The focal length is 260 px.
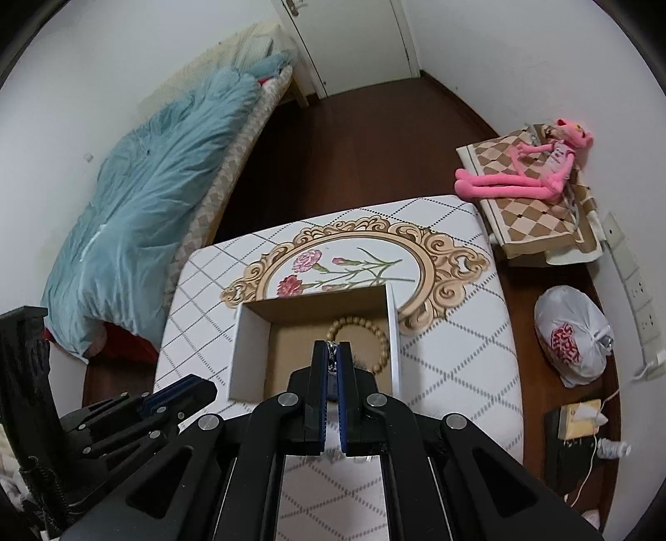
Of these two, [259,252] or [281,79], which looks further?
[281,79]

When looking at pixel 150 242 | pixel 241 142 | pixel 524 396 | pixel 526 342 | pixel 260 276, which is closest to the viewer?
pixel 260 276

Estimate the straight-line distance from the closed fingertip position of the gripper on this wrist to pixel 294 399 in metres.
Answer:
0.053

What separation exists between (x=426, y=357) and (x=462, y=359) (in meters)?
0.043

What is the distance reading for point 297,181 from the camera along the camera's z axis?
50.18 inches

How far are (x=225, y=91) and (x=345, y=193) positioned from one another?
2.813 feet

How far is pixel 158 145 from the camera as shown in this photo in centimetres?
115.8

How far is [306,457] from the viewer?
0.250 meters

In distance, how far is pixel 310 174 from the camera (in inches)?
50.00

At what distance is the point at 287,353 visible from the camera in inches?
12.75

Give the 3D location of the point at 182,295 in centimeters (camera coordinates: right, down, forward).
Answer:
(-30.0, 2.5, 45.9)

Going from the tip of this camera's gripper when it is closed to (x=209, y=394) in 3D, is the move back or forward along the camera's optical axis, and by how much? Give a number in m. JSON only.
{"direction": "forward", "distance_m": 0.031}

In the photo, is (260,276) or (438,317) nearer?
(438,317)

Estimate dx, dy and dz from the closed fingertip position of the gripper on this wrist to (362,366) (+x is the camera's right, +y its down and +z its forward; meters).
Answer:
(0.035, 0.059, 0.153)

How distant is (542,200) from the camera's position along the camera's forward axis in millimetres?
523

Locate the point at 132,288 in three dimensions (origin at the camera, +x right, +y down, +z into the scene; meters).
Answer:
(-0.389, 0.011, 0.391)

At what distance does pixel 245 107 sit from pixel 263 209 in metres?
0.540

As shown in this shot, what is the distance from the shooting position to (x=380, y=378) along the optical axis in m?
0.270

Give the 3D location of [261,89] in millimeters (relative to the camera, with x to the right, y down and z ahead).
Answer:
(-363, -1003, 1017)

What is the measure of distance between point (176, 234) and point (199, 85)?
160.9 cm

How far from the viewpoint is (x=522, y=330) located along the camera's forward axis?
59.4 centimetres

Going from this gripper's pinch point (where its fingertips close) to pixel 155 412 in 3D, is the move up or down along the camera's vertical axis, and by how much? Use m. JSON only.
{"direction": "down", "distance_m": 0.044}

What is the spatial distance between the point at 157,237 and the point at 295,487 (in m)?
0.540

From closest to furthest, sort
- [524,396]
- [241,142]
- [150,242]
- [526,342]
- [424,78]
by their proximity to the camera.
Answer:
[150,242] < [524,396] < [526,342] < [241,142] < [424,78]

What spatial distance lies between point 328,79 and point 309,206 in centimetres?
151.3

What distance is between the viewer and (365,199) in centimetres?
105.2

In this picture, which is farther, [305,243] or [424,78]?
[424,78]
